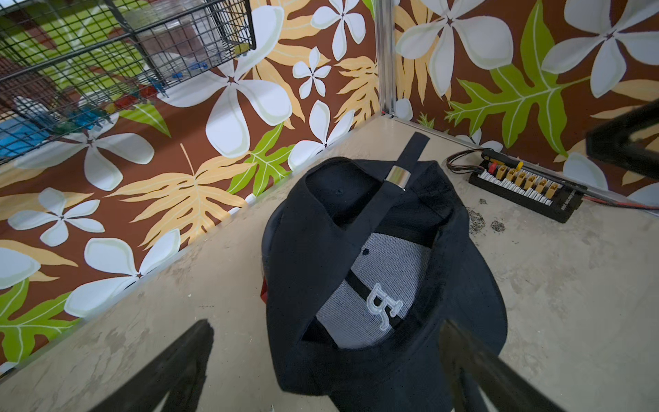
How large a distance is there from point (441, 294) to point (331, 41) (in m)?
0.51

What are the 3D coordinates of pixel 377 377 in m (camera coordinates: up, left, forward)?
(-0.139, -0.043, 0.195)

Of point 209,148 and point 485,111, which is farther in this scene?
point 485,111

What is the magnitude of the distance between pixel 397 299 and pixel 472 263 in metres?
0.08

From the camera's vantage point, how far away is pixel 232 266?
423 mm

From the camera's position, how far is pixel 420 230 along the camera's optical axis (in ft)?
0.82

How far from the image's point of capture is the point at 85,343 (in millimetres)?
390

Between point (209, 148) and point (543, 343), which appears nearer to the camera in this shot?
point (543, 343)

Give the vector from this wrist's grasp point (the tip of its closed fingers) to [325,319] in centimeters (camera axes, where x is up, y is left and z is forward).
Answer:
(-6.5, 0.2, 14.8)

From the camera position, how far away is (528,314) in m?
0.28

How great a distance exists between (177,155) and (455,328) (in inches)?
19.02

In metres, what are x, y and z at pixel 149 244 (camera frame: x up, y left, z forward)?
(-0.079, 0.358, 0.465)

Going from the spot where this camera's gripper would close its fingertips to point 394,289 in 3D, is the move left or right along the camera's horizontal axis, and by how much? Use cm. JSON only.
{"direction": "right", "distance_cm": 7.4}

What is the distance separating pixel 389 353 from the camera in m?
0.22

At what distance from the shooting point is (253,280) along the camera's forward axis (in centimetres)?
39.4

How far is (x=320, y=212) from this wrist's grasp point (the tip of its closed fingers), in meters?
0.09

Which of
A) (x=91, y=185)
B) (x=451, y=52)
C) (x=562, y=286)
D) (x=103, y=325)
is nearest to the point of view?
(x=562, y=286)

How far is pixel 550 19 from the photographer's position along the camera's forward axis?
0.34 m

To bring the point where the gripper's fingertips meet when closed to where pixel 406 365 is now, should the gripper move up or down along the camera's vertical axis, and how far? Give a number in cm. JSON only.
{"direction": "down", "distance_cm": 9.3}

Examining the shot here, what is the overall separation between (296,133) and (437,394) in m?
0.50

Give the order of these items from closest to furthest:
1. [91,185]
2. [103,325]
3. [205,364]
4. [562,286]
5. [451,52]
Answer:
[205,364] < [562,286] < [91,185] < [103,325] < [451,52]

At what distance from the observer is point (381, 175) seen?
199 mm

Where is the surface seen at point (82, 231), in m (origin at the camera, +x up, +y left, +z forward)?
(-0.046, 0.413, 0.389)

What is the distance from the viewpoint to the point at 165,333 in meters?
0.37

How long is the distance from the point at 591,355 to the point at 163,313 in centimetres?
57.6

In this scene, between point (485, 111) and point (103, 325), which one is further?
point (485, 111)

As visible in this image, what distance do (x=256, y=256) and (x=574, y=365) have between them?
0.43m
